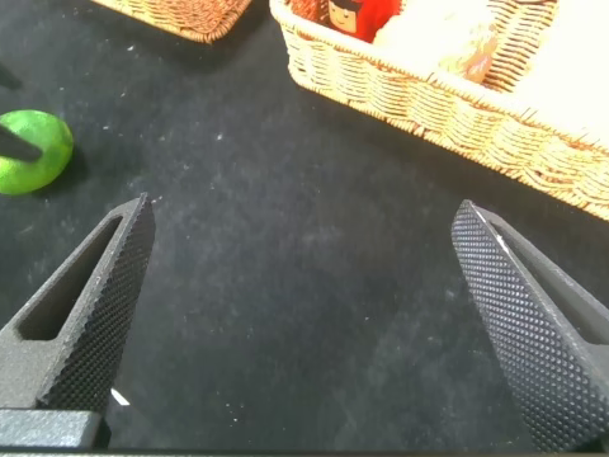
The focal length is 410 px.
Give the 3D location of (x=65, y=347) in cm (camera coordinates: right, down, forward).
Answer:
(-4.5, 2.2, 7.3)

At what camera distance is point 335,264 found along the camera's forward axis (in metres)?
0.282

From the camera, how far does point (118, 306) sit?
95mm

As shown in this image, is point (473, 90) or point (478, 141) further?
point (478, 141)

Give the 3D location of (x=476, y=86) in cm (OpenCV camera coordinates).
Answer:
(9.4, -7.7, 23.3)

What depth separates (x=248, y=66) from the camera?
0.361 metres

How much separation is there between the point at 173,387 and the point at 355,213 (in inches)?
6.78

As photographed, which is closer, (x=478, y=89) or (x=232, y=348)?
(x=478, y=89)

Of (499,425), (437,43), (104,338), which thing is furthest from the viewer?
(437,43)

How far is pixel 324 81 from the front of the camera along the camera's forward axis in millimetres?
318

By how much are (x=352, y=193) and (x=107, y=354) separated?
0.231 metres

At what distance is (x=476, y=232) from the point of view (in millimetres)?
118

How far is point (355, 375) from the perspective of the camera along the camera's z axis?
10.02 inches

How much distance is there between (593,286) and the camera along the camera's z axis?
0.820 ft

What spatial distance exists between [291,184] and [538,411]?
0.791 ft

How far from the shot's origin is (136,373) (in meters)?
0.277

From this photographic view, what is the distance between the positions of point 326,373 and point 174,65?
0.304 meters

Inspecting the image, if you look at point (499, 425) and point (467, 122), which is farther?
point (467, 122)

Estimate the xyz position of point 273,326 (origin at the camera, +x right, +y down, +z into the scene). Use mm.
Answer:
(-21, 66, 274)

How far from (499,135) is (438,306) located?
0.358ft

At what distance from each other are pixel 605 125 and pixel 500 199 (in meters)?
0.068

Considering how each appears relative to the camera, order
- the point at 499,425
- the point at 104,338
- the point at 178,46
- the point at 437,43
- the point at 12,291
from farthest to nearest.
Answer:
1. the point at 178,46
2. the point at 12,291
3. the point at 437,43
4. the point at 499,425
5. the point at 104,338

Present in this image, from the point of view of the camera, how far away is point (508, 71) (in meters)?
0.307
